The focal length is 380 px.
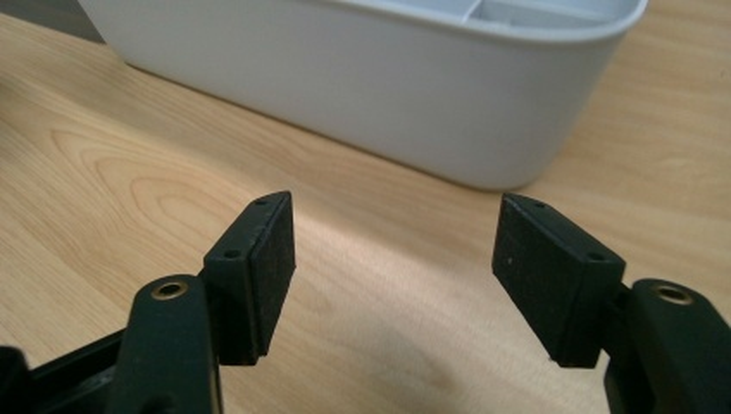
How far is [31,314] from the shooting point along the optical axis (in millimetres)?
147

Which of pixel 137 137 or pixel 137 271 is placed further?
pixel 137 137

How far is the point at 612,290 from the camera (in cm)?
6.9

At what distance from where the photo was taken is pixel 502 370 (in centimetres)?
12.8

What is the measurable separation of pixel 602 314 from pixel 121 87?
0.930 feet

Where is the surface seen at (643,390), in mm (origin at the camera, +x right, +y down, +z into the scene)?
(45, 30, 60)

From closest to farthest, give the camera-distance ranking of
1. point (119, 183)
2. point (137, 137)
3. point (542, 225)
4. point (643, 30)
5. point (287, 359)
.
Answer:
point (542, 225)
point (287, 359)
point (119, 183)
point (137, 137)
point (643, 30)

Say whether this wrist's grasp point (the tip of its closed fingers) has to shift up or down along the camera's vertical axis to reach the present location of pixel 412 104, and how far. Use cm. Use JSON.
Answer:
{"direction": "up", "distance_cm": 4.8}

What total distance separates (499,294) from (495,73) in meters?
0.081

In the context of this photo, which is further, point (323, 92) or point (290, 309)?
point (323, 92)

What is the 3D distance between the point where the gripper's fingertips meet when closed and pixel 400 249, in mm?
49

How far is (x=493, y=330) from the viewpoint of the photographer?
0.448 feet

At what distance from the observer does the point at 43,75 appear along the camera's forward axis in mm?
255

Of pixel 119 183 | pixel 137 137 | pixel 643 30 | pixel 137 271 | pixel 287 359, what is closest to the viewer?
pixel 287 359

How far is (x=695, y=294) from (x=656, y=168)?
0.495ft

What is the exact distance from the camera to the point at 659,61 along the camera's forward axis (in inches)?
9.47

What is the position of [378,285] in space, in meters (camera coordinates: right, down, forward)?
(0.005, 0.031, 0.149)

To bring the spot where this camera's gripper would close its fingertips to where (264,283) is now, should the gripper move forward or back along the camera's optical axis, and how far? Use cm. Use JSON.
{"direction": "back", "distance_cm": 3.7}

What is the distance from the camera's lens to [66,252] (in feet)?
0.539

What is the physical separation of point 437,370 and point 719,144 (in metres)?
0.192

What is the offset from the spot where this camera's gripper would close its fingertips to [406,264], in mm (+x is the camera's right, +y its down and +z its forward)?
(8, 17, 42)

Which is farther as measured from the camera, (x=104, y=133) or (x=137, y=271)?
(x=104, y=133)

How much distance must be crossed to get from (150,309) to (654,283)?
0.285ft

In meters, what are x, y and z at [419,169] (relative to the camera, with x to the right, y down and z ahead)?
(0.027, -0.018, 0.186)

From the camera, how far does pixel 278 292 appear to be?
0.086 m

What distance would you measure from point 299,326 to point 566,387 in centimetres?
9.5

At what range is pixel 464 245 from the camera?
15.9 cm
